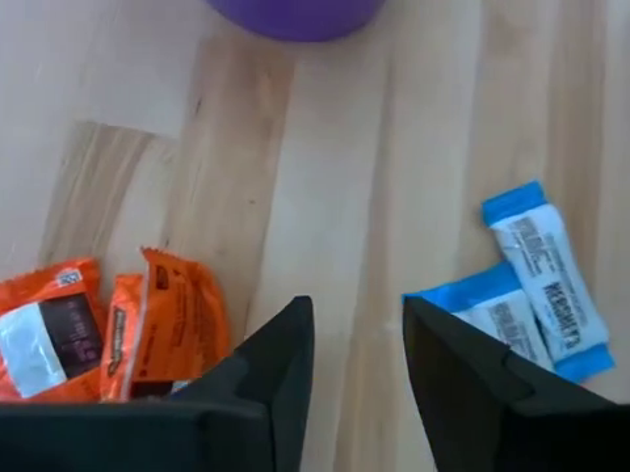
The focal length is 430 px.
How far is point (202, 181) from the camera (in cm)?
18.0
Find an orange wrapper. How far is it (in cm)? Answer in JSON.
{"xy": [167, 342], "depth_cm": 14.7}
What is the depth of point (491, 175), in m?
0.21
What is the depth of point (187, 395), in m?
0.06
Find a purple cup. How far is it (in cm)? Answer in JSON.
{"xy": [293, 20], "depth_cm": 17.3}
